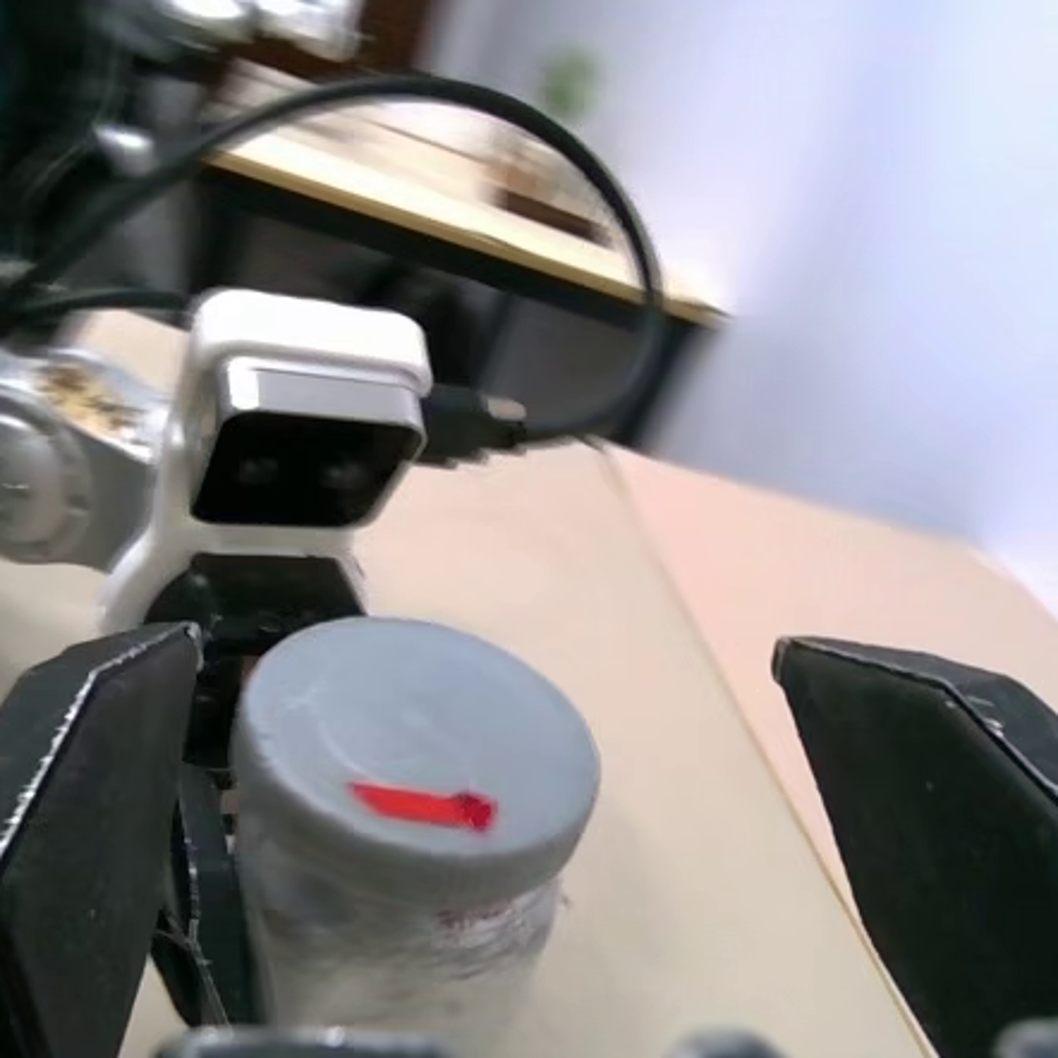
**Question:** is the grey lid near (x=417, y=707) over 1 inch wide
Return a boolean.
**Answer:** true

